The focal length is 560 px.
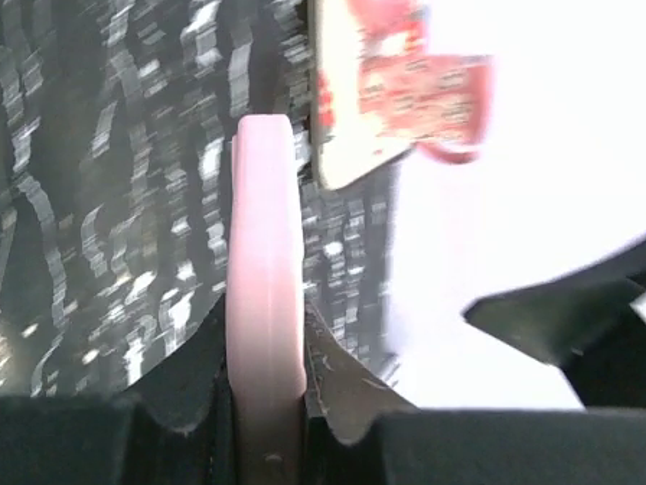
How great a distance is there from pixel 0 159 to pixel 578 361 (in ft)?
1.00

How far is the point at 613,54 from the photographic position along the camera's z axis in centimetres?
66.8

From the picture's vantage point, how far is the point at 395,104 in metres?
0.56

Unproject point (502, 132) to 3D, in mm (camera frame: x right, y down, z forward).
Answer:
(232, -143, 744)

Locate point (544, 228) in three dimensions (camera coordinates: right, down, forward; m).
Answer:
(0.288, -0.018, 0.756)

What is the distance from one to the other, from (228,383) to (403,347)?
835 millimetres

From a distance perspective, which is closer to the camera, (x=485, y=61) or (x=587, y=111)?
(x=485, y=61)

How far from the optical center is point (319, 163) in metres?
0.53

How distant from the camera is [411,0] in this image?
0.61 metres

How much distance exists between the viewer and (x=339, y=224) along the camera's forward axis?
0.60m

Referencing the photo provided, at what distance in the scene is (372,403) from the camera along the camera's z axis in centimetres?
8.1

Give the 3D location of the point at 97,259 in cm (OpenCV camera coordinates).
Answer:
(-12.9, 0.9, 31.3)

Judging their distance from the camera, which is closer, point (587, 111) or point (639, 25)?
point (639, 25)

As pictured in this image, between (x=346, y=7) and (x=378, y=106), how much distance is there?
0.10 m

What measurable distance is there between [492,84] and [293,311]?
50.9 cm

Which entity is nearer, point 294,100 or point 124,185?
point 124,185

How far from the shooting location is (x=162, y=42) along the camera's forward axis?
1.077ft

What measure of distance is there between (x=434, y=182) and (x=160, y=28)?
539 mm

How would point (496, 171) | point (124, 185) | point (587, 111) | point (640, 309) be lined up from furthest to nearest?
1. point (496, 171)
2. point (587, 111)
3. point (124, 185)
4. point (640, 309)

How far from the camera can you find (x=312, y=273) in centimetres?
56.3

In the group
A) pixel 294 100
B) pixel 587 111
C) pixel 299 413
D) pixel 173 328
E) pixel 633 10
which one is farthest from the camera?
pixel 587 111

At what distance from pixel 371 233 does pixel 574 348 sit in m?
0.40

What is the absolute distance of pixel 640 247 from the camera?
0.28 m
